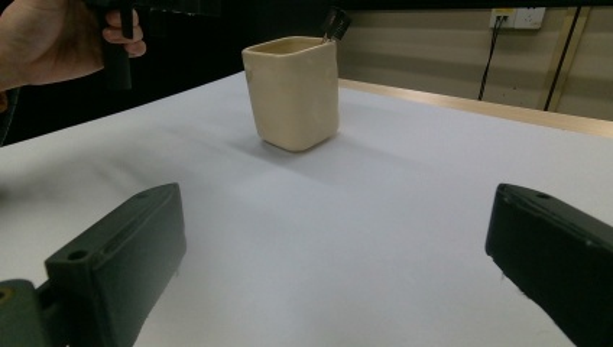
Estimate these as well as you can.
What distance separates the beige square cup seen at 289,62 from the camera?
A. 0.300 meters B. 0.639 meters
A
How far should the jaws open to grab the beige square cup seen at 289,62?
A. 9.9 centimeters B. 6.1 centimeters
A
